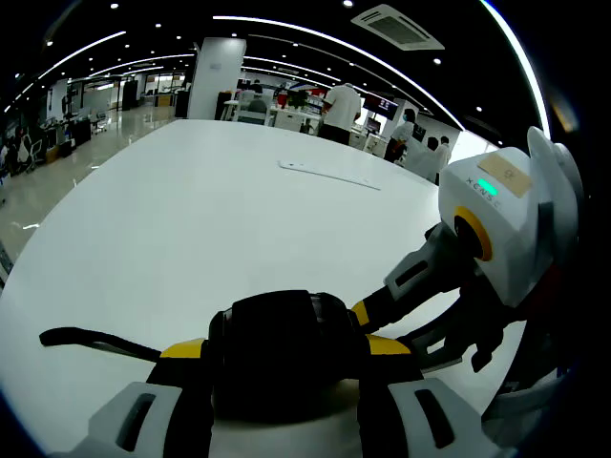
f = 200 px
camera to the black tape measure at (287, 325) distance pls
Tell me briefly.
7.9 cm or so.

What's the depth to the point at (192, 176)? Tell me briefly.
About 31.2 cm.

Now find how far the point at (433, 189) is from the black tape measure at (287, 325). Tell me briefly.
Around 99.8 cm.

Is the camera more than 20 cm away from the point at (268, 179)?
Yes.

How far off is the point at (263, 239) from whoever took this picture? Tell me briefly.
23.6 cm.

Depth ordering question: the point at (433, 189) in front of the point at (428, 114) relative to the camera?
Yes.

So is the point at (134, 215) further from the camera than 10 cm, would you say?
Yes.

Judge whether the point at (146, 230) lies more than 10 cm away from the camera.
Yes.

